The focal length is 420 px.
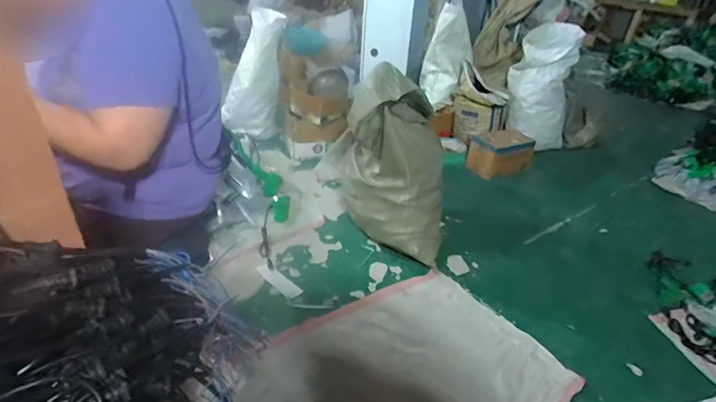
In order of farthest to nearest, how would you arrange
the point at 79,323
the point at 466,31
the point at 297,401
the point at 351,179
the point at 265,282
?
the point at 466,31, the point at 351,179, the point at 265,282, the point at 297,401, the point at 79,323

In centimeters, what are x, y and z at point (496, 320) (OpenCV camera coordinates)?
(50.9, 44.0, 155.3)

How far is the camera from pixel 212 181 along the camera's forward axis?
1.013 metres

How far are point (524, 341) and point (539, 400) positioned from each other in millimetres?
202

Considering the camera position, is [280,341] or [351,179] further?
[351,179]

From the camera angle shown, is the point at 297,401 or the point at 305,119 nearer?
the point at 297,401

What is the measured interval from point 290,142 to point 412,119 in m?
1.015

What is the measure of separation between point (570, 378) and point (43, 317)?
56.98 inches

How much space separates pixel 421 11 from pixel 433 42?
7.89 inches

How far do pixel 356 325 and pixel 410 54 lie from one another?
1.931 meters

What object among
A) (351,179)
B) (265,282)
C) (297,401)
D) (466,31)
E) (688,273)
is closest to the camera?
(297,401)

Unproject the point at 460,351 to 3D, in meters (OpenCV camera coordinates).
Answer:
(0.361, 0.531, 1.483)

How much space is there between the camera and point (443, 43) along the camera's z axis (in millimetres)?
2633

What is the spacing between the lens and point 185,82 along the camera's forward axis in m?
0.834

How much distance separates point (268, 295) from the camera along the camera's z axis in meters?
1.541

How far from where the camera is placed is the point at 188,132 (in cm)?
89.0

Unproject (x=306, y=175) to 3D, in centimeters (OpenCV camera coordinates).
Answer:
(-27.6, -13.5, 225.9)

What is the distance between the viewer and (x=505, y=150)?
8.599 feet

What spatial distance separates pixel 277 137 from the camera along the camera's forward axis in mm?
2715

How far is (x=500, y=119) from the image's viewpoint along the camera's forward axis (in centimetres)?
277.4

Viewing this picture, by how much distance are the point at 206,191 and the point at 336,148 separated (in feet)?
4.455

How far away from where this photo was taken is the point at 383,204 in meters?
1.729

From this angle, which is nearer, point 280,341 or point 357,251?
point 280,341
